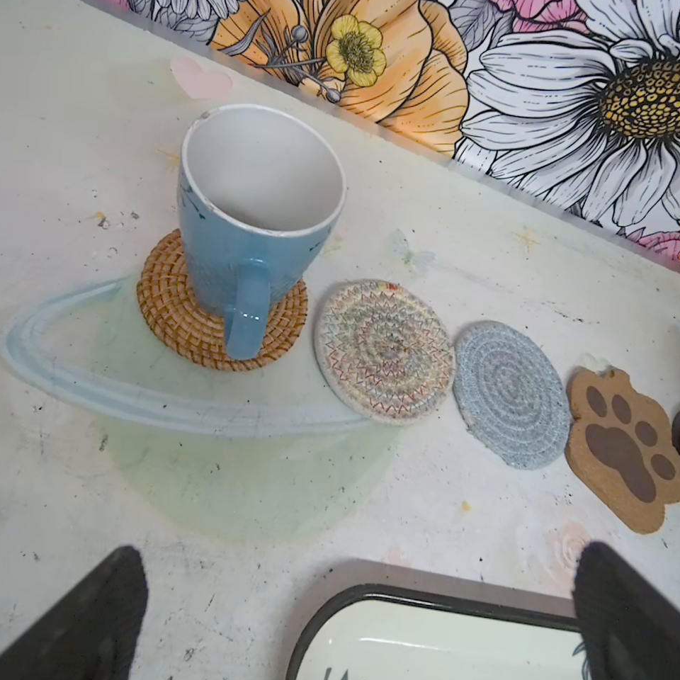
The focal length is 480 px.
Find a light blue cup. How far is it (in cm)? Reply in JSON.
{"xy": [261, 172], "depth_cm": 27.9}
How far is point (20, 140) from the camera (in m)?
0.32
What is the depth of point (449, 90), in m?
0.47
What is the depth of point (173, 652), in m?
0.22
